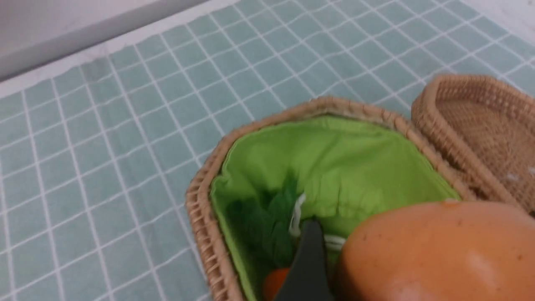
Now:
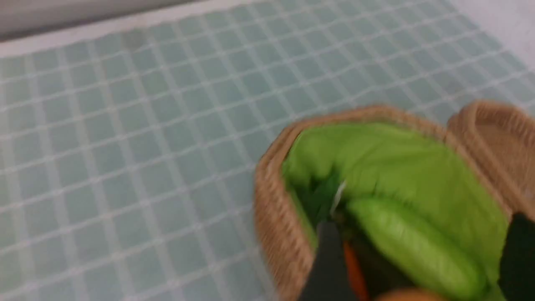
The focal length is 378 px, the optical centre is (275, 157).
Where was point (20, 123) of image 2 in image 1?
out of view
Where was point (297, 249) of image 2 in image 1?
[228, 289]
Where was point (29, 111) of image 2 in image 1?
out of view
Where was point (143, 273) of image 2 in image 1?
out of view
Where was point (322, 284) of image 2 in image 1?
on the gripper
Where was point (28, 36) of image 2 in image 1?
out of view
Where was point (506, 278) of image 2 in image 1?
on the gripper
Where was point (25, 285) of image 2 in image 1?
out of view
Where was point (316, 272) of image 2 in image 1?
on the gripper
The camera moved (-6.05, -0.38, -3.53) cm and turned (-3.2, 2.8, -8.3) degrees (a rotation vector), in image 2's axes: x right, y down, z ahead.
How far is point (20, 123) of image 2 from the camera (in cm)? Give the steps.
Match in image 1: out of view, so can't triangulate
Depth ≈ 45.9 cm
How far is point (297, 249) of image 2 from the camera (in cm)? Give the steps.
Match in image 1: (228, 289)
Lens distortion: small
With the camera's turn undone = (228, 289) rotated by (3.2, -2.8, 8.3) degrees = (193, 257)
Shift in x = 193 − 297 = -104 px
Pixels from centre = 193 − 275 = -82 px
Depth = (focal length × move right − pixels from centre × move ahead) ÷ shift = (378 × (-6.05) − (-82) × (-3.53)) ÷ (-104) = (-2286.9 − 289.46) ÷ (-104) = -2576.36 ÷ (-104) = 24.8 cm
